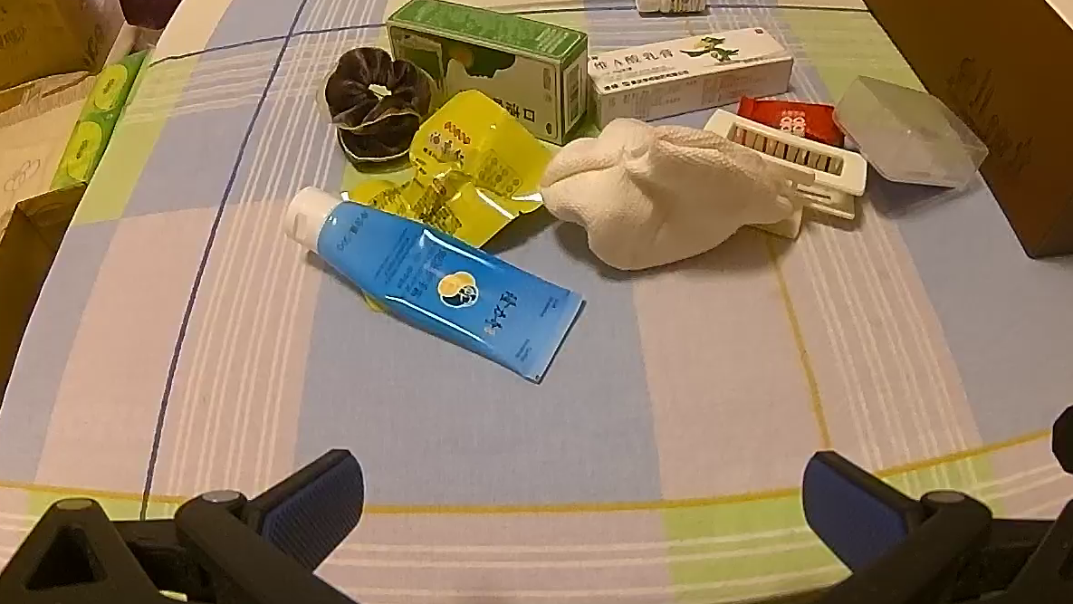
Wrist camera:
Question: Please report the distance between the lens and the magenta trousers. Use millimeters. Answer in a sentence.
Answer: I can't spot any magenta trousers.

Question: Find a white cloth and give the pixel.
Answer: (665,196)

